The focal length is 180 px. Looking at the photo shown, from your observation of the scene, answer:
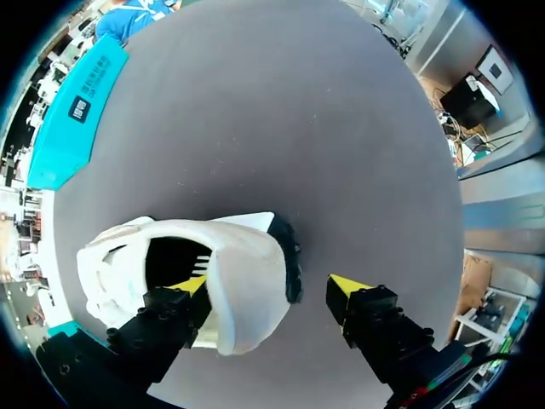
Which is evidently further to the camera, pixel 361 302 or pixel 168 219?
pixel 168 219

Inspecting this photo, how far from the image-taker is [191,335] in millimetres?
62

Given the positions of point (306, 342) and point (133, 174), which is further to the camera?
point (133, 174)

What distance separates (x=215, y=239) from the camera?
8.5 cm

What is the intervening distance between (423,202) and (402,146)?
74mm

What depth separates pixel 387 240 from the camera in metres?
0.164

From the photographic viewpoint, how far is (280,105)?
18.7 centimetres

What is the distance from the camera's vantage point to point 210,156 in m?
0.188

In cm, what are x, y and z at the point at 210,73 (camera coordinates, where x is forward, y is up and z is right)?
(20.2, 20.1, -8.9)

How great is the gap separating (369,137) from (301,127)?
3.20 inches

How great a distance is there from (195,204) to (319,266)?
5.73 inches

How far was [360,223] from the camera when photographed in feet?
0.552

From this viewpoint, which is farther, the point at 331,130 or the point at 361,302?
the point at 331,130

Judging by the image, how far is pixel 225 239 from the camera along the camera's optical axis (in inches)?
3.45

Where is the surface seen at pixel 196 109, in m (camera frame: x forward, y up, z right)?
(0.196, 0.131, -0.098)

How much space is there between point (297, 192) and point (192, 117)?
0.166 metres

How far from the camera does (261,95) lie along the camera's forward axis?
19.0 centimetres

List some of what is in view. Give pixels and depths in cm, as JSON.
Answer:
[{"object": "single white shoe", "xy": [247, 290], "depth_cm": 6.8}]
